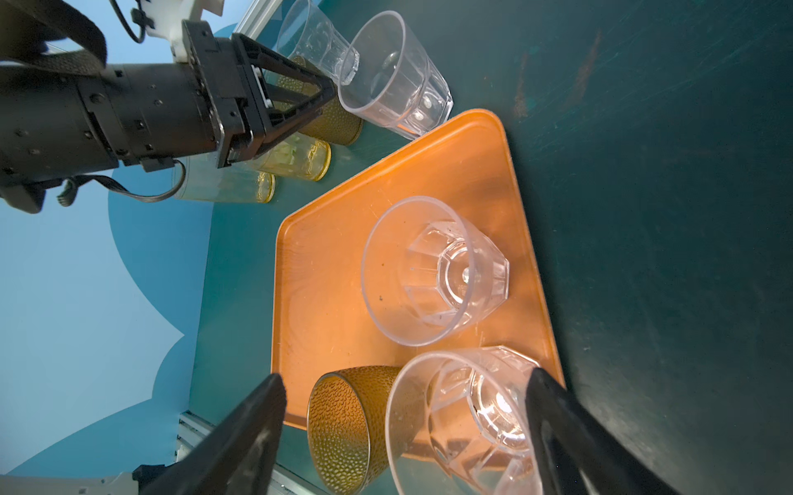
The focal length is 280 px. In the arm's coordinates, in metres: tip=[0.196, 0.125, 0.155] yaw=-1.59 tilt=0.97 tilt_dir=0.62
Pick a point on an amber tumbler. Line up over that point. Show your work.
Amber tumbler: at (348, 399)
Where the gripper would land: (474, 360)
Offset right in the picture ≈ -0.111 m
Offset up in the picture ≈ -0.038 m
Picture right, in the arm's axes = (cos(yaw), sin(yaw)) = (cos(-1.59), sin(-1.59)) = (-0.019, -1.000)
Picture up, in the arm's axes = (-sin(yaw), cos(yaw)) = (1.000, -0.019)
Move = offset right × picture right + offset up × picture up = -0.111 × (-0.019, -1.000) + (-0.038) × (1.000, -0.019) = (-0.036, 0.112) m
Goal = tip + move = (0.196, 0.125) + (-0.036, 0.112) = (0.160, 0.237) m
Distance to move = √((-0.036)² + 0.112²) = 0.118 m
Already lined up (within 0.02 m)? 0.118 ≥ 0.02, so no
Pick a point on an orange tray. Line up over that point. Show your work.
Orange tray: at (452, 166)
Where the gripper would land: (474, 360)
Offset right in the picture ≈ -0.053 m
Offset up in the picture ≈ 0.148 m
Picture right, in the arm's axes = (cos(yaw), sin(yaw)) = (cos(-1.59), sin(-1.59)) = (-0.019, -1.000)
Picture up, in the arm's axes = (-sin(yaw), cos(yaw)) = (1.000, -0.019)
Move = offset right × picture right + offset up × picture up = -0.053 × (-0.019, -1.000) + 0.148 × (1.000, -0.019) = (0.149, 0.050) m
Goal = tip + move = (0.196, 0.125) + (0.149, 0.050) = (0.345, 0.175) m
Distance to move = √(0.149² + 0.050²) = 0.157 m
Already lined up (within 0.02 m)? 0.157 ≥ 0.02, so no
